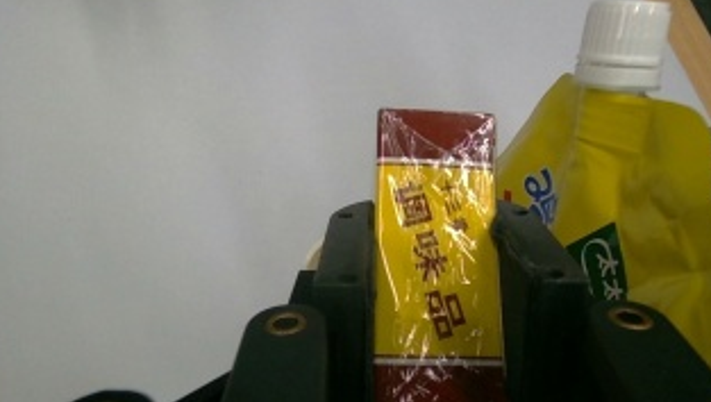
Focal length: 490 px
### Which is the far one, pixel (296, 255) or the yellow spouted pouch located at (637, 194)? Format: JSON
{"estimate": "pixel (296, 255)"}

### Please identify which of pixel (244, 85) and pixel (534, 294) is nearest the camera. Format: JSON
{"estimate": "pixel (534, 294)"}

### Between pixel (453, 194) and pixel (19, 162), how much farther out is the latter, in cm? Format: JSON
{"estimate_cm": 18.5}

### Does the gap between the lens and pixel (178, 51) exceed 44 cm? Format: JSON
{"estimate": false}

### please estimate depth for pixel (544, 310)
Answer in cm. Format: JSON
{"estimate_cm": 7.3}

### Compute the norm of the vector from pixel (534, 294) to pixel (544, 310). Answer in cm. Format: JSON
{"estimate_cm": 0.3}

